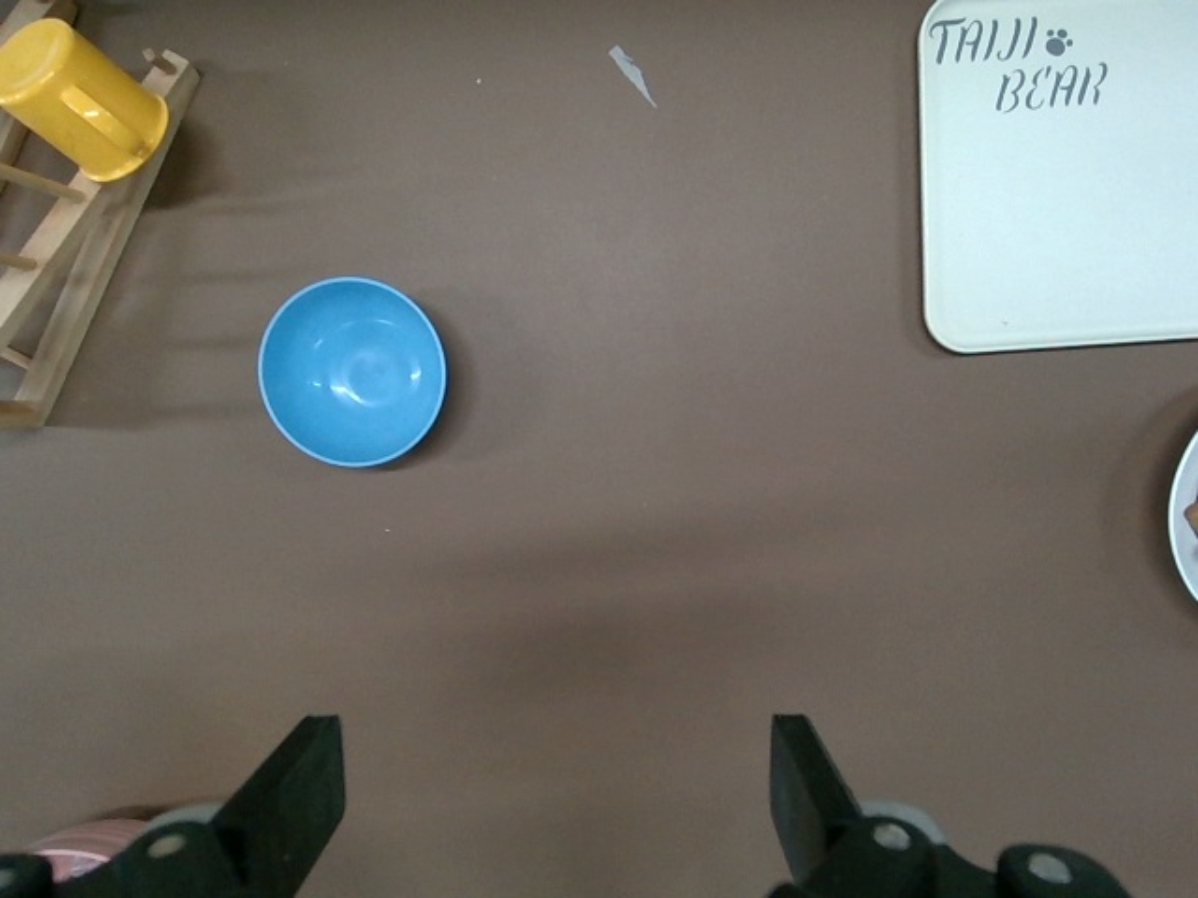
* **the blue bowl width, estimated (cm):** 13.4
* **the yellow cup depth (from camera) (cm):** 44.4
